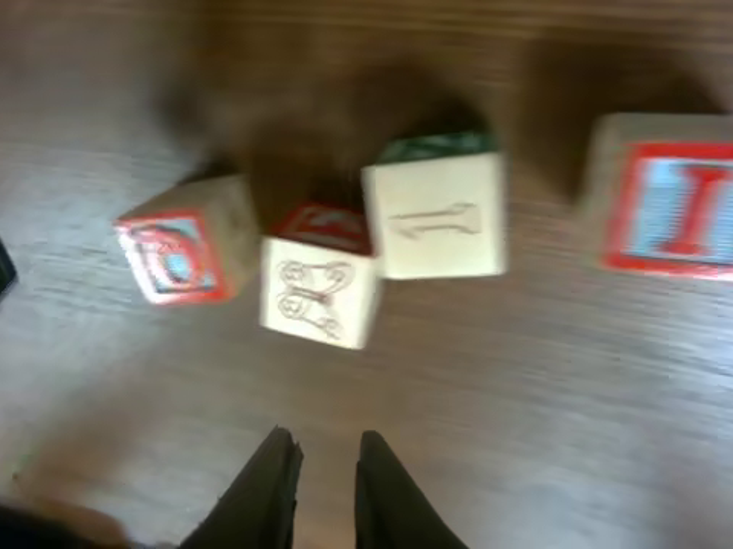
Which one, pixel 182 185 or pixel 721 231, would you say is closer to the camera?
pixel 721 231

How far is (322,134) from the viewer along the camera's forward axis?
0.485 ft

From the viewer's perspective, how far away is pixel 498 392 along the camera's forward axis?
0.585 ft

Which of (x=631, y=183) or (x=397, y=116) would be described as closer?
(x=631, y=183)

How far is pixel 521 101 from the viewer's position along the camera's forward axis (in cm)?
13.4

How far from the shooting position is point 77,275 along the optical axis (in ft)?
0.635

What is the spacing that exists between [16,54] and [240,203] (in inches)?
3.60

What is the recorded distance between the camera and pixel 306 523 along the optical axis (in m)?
0.236

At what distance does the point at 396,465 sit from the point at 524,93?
0.102m

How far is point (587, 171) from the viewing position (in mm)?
139

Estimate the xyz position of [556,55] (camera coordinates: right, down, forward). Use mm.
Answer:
(47, -55, 128)

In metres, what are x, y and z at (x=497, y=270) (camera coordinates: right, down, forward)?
(0.032, -0.001, 0.126)

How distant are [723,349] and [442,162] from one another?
0.353 ft

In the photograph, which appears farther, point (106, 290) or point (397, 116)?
point (106, 290)

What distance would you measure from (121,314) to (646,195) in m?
0.187

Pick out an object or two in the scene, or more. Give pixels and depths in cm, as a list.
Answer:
- butterfly block (326, 290): 13.8 cm
- green-topped block (439, 214): 12.1 cm

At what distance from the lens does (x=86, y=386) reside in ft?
0.736

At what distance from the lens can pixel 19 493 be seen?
28.4 centimetres
